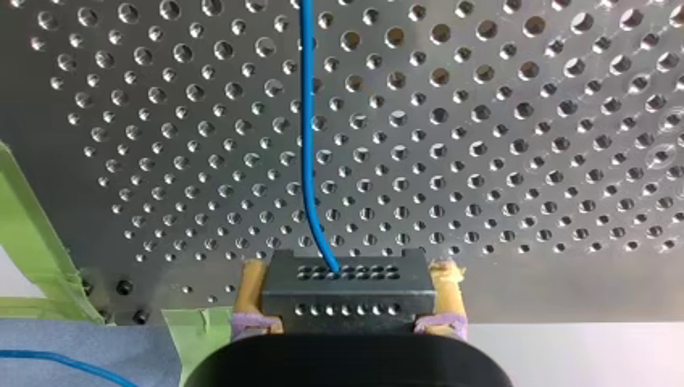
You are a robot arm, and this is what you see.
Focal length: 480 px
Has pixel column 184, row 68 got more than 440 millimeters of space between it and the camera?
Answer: No
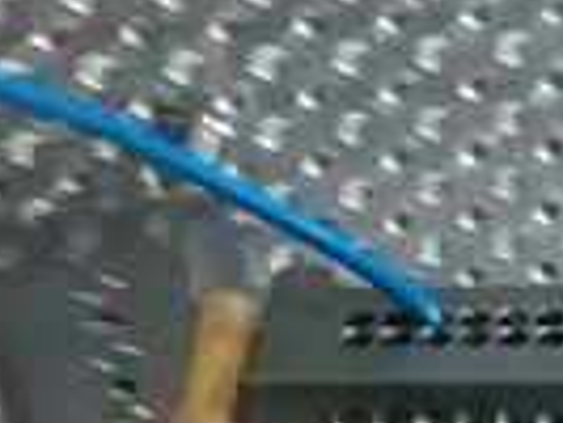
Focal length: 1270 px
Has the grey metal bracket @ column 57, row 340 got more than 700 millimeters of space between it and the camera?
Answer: No
